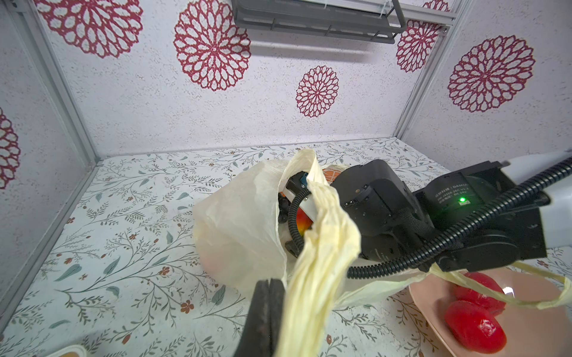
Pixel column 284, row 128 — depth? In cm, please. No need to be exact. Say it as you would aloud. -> seventy-five centimetres
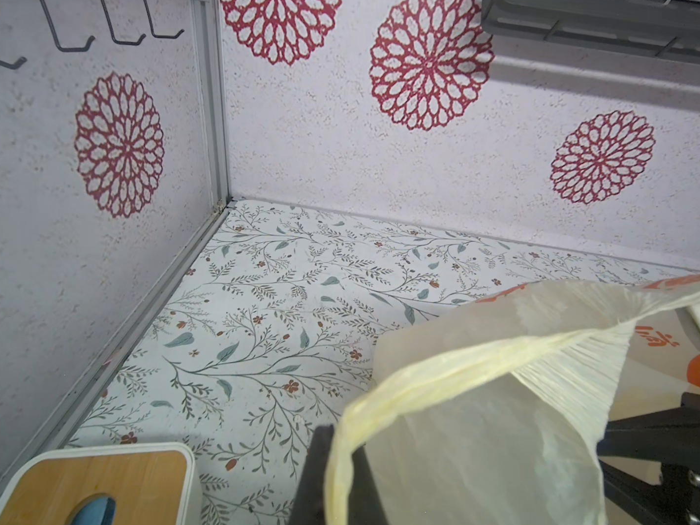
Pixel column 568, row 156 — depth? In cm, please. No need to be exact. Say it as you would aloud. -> sixty-three centimetres
